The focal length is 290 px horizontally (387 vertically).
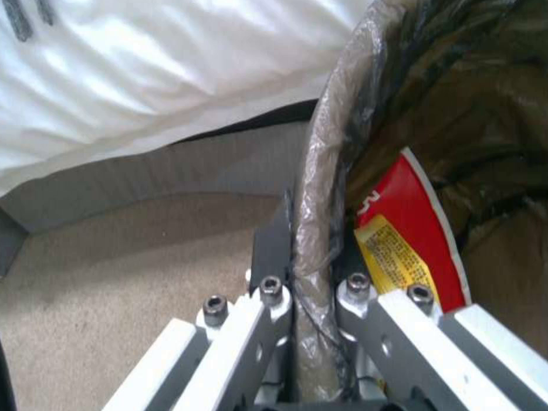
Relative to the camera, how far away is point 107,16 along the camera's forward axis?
0.332 metres

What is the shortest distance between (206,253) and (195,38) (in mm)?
363

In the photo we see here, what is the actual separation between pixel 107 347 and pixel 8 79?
0.373 meters

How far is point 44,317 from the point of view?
1.914 feet

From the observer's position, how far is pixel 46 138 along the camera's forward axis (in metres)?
0.375

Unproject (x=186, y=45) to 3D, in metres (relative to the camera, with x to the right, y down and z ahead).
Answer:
(-0.109, -0.150, 0.356)

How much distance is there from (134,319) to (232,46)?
1.441ft

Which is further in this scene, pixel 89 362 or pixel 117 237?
pixel 117 237

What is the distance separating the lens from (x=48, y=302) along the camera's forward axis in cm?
60.1

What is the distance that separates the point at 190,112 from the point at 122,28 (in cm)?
10.9

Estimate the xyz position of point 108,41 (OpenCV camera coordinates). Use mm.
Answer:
(-199, -148, 341)

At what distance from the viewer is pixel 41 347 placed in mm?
551

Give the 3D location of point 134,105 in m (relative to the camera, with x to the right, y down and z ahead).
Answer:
(-0.184, -0.099, 0.376)

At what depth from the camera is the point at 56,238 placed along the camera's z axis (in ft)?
2.264

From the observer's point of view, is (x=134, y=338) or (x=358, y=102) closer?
(x=358, y=102)

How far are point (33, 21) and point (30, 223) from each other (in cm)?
53.6

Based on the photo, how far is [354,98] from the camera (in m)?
0.120

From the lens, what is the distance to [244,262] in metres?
0.607

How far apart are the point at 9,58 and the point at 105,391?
0.410 m

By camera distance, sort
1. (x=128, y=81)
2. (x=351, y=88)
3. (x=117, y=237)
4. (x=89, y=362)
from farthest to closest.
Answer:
(x=117, y=237), (x=89, y=362), (x=128, y=81), (x=351, y=88)

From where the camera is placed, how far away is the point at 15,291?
62.4 cm

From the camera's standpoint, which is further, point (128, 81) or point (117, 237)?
point (117, 237)

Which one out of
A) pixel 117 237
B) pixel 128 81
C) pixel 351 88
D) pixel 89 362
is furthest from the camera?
pixel 117 237
